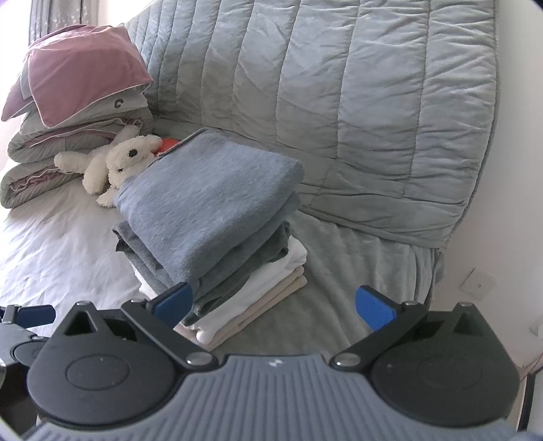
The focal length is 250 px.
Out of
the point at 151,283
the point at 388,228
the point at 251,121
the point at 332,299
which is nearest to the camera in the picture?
the point at 151,283

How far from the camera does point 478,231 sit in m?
0.44

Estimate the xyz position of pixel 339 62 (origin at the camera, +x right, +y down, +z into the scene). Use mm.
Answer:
(110, -273, 350)

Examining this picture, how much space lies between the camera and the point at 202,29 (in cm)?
53.7

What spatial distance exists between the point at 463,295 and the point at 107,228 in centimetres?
84.6

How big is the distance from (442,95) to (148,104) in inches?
35.79

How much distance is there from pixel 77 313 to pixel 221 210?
5.87 inches

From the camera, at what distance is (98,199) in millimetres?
447

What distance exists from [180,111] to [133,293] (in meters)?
0.59

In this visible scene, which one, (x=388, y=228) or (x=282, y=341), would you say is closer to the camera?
(x=282, y=341)

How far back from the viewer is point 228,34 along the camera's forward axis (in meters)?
0.48

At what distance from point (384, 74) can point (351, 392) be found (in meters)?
0.41

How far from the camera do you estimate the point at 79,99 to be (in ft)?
1.33

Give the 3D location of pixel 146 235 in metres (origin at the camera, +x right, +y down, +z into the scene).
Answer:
(-0.116, 0.010, 0.210)

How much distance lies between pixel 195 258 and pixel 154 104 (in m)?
0.81

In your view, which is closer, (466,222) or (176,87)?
(466,222)

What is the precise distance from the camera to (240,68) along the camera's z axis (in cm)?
48.5

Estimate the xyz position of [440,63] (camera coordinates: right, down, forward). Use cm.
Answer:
(24.5, -23.7, 25.2)

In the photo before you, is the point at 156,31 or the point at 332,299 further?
the point at 156,31

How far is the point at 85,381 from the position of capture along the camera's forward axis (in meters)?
0.04

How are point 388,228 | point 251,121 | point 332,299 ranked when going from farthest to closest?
point 251,121 > point 388,228 > point 332,299

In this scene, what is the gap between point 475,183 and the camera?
29.3 cm

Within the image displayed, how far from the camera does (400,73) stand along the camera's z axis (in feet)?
0.96
